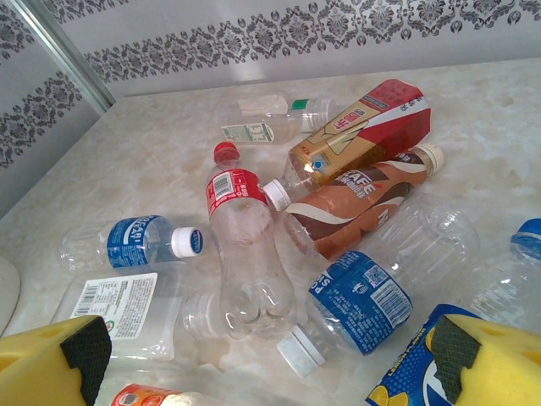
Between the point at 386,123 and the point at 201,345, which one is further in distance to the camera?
the point at 386,123

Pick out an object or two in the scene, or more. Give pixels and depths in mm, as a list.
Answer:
- blue-labelled bottle (355, 299): 217 mm
- red-capped bottle (240, 245): 295 mm

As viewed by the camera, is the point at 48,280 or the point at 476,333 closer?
the point at 476,333

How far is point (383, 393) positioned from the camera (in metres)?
0.184

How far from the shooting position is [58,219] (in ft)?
1.687

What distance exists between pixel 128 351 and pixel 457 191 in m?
0.323

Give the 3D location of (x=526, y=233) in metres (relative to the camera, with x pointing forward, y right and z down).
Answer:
(0.228, 0.177, 0.021)

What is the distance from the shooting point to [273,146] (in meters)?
0.450

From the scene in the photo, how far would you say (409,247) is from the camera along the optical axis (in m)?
0.236

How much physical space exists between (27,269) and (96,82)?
0.470 metres

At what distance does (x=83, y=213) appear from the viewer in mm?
503

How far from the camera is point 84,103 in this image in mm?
756

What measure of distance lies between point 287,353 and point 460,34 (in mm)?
439

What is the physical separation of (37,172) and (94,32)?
0.999 ft

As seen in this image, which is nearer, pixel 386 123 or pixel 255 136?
pixel 386 123

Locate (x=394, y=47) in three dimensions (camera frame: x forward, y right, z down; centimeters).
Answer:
(46.4, 17.3, -21.8)

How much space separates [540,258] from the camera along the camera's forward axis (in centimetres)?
22.4

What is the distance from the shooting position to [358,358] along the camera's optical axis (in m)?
0.248
